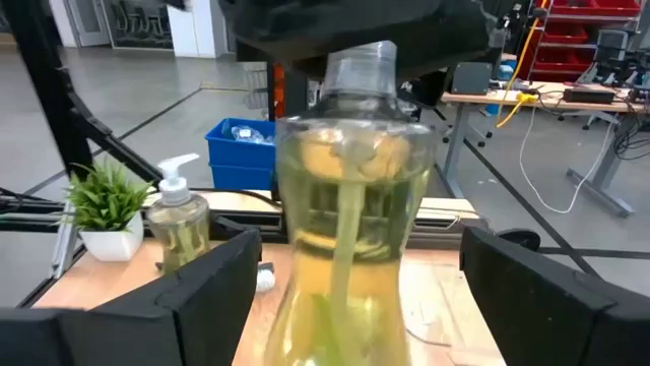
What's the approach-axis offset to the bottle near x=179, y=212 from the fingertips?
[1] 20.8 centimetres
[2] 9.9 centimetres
[1] 20.8 centimetres
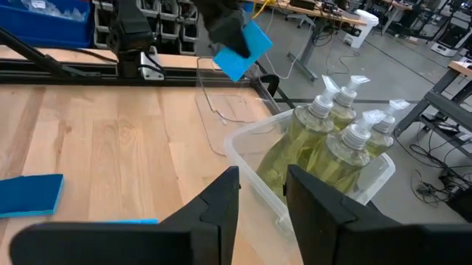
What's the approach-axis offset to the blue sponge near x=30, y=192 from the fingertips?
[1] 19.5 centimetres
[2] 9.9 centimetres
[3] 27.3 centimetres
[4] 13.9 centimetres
[1] 19.5 centimetres
